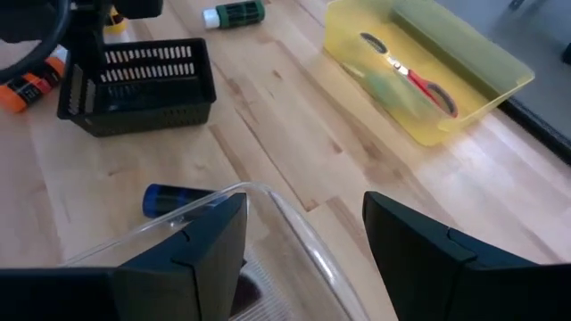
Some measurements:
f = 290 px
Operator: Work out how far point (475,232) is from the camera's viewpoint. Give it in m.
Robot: ~0.329 m
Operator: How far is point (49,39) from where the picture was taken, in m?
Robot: ~0.219 m
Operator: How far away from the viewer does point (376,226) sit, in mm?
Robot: ~104 mm
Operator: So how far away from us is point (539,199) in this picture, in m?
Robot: ~0.365 m
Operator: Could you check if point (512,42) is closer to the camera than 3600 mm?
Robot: yes
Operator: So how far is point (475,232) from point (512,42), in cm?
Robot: ~260.9 cm
